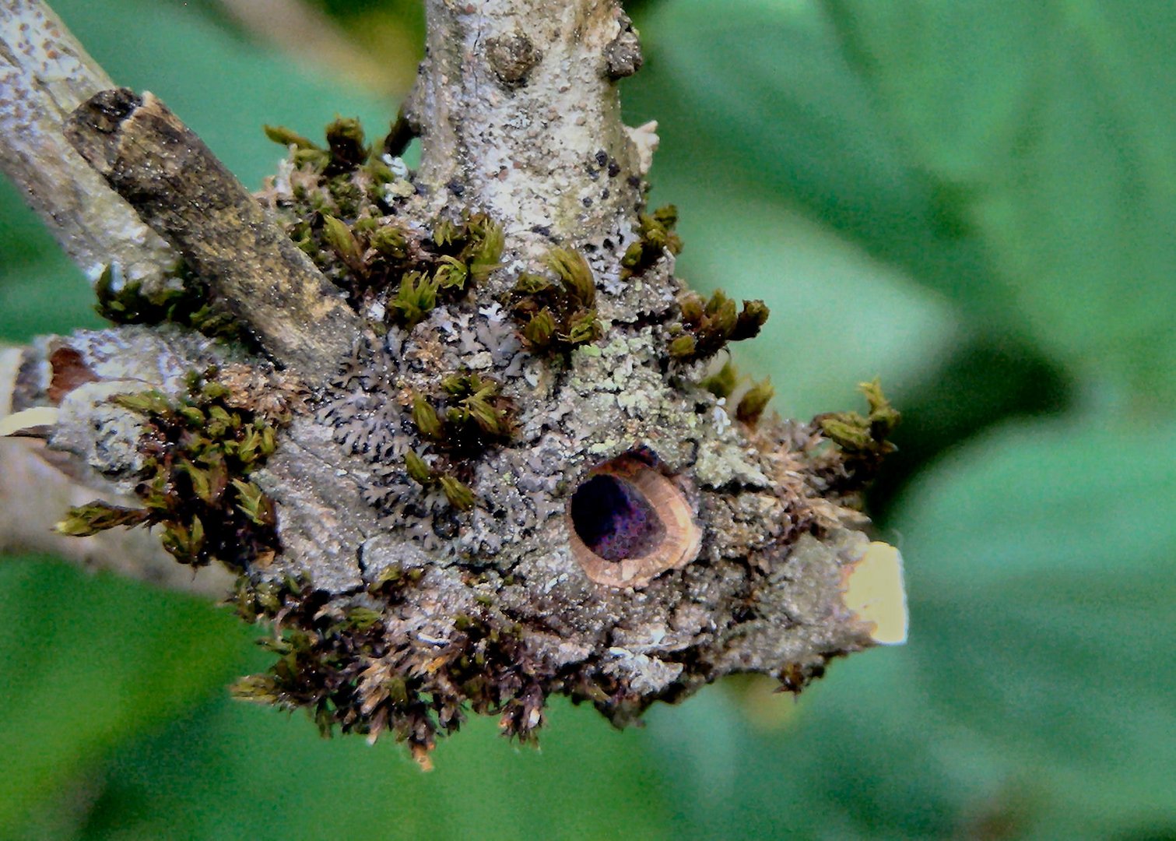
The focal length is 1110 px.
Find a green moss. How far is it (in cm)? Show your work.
Pixel: (197, 479)
Edges: (190, 378), (206, 564)
Apparent size = √((206 - 190)² + (564 - 378)²) = 187 px
Real size ≈ 1.1 cm
Distance from the camera = focal length · real size / apparent size = 1110 · 1.1 / 187 = 6.5 cm
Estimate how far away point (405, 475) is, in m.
0.064
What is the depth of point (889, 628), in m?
0.069
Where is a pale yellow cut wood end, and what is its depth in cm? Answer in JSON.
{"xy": [879, 593], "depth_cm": 7.0}
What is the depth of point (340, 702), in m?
0.063
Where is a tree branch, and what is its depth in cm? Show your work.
Pixel: (215, 230)
Edges: (91, 98), (340, 361)
Apparent size = √((340 - 91)² + (361 - 98)²) = 362 px
Real size ≈ 2.0 cm
Distance from the camera = focal length · real size / apparent size = 1110 · 2.0 / 362 = 6.1 cm
